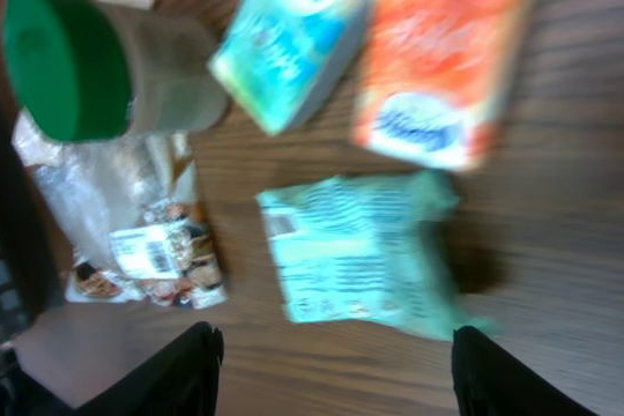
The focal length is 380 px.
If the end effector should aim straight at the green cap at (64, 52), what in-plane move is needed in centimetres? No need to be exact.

11 to the left and 7 up

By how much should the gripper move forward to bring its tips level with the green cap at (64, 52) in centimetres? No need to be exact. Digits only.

9

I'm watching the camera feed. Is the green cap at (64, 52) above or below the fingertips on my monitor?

above

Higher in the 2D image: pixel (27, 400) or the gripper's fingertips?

the gripper's fingertips

